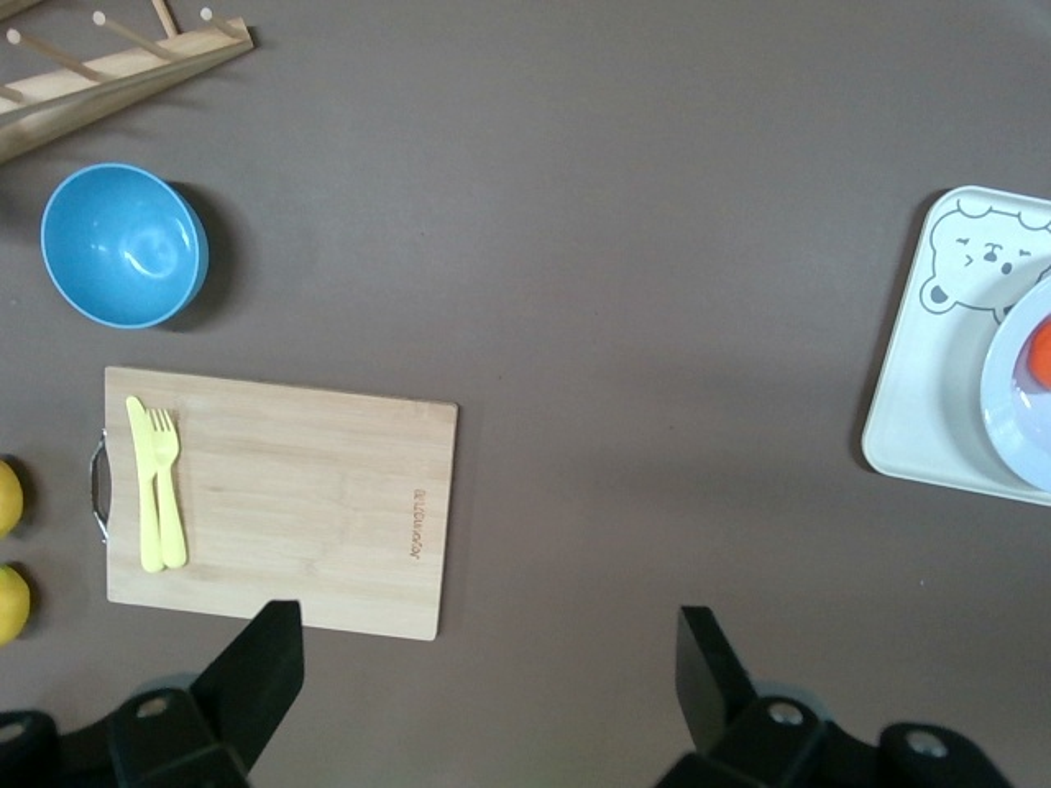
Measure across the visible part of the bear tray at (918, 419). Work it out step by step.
Real size: about 26.9 cm
Edge pixels: (953, 486), (1008, 192)
Apparent size = sqrt((1008 - 953)^2 + (486 - 192)^2) = 299 px
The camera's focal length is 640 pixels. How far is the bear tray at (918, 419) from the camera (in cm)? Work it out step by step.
Distance = focal length * real size / apparent size = 640 * 26.9 / 299 = 57.6 cm
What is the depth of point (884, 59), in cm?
54.3
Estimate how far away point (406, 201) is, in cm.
56.8
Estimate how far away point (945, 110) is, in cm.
54.9
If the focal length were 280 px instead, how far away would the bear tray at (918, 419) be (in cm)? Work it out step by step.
Distance = focal length * real size / apparent size = 280 * 26.9 / 299 = 25.2 cm
